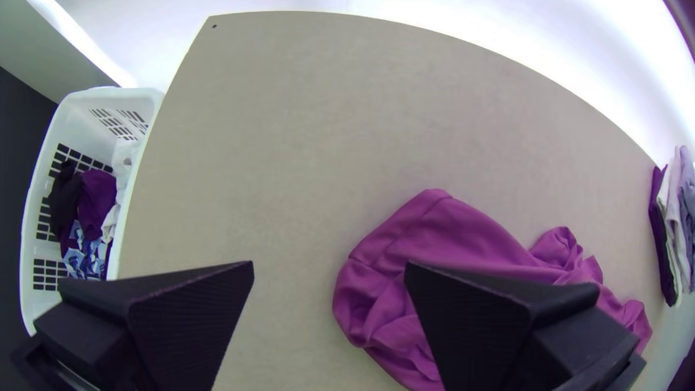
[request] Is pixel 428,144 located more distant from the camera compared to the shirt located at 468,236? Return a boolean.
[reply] True
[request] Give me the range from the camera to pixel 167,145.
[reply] 0.234 meters
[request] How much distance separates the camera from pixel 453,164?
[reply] 0.236 meters
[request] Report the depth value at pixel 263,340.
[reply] 0.200 meters
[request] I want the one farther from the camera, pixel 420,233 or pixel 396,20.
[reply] Pixel 396,20
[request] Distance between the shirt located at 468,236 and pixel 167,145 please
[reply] 0.314 meters
